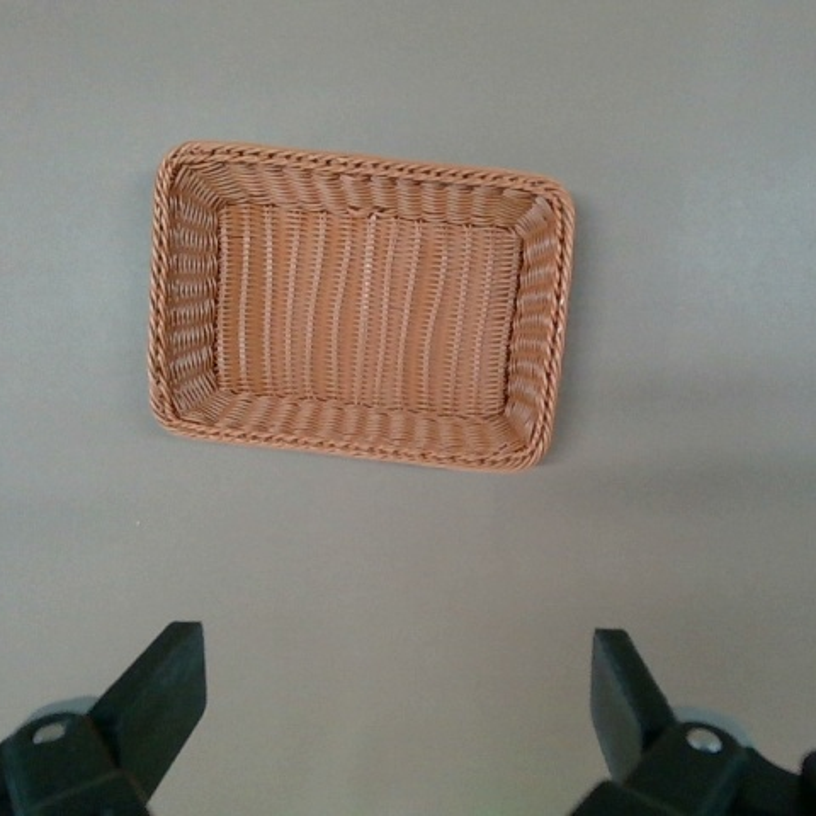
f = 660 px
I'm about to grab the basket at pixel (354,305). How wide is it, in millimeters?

The span of the basket at pixel (354,305) from edge to edge is 245 mm.

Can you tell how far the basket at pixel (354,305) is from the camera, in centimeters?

Measured from the camera, the basket at pixel (354,305) is 60.2 cm away.

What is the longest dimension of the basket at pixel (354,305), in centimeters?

Measured end to end, the basket at pixel (354,305) is approximately 34.4 cm.

